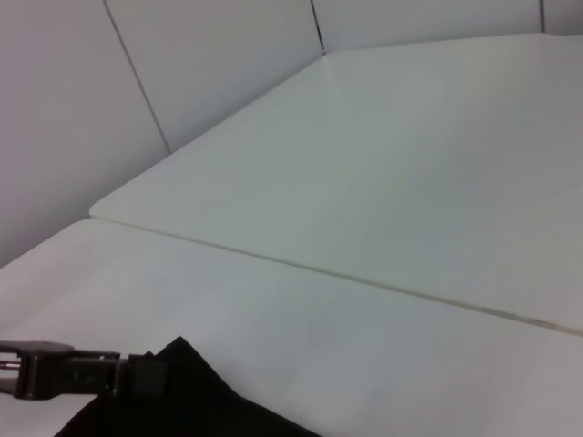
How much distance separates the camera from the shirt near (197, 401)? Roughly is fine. About 0.38 m.
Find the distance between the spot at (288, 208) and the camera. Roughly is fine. About 0.59 m.
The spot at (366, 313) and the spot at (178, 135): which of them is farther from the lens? The spot at (178, 135).
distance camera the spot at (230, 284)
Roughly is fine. About 0.50 m.
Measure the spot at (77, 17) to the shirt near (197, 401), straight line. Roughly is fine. About 0.57 m.
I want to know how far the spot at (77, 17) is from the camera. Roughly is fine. About 0.73 m.
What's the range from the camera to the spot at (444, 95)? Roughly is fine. About 0.74 m.
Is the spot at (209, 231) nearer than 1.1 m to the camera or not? Yes.
